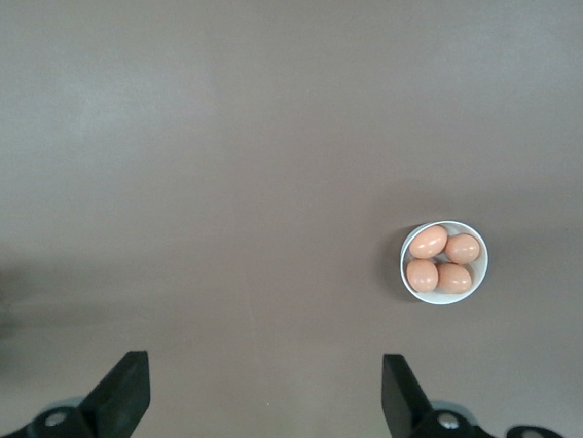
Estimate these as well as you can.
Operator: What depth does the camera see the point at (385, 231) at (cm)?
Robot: around 56.7 centimeters
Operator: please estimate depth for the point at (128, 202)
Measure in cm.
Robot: around 56.4 centimeters
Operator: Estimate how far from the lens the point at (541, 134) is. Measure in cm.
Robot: around 53.4 centimeters
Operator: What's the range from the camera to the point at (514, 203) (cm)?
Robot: around 55.5 centimeters
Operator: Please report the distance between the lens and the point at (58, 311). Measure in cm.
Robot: around 60.2 centimeters
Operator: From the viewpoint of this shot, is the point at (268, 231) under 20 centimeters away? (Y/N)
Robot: N
